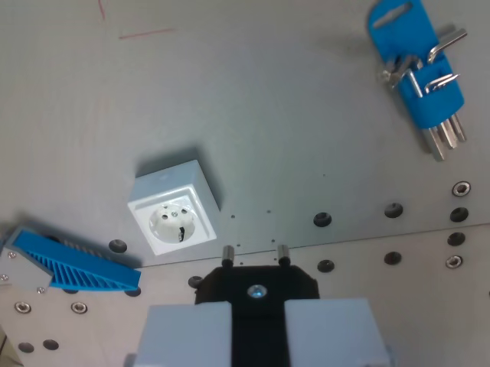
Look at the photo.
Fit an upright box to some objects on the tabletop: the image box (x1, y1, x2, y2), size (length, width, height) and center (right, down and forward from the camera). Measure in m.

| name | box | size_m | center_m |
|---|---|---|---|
| white power socket | [128, 161, 219, 255] | [0.061, 0.057, 0.048] | [-0.059, 0.018, 0.404] |

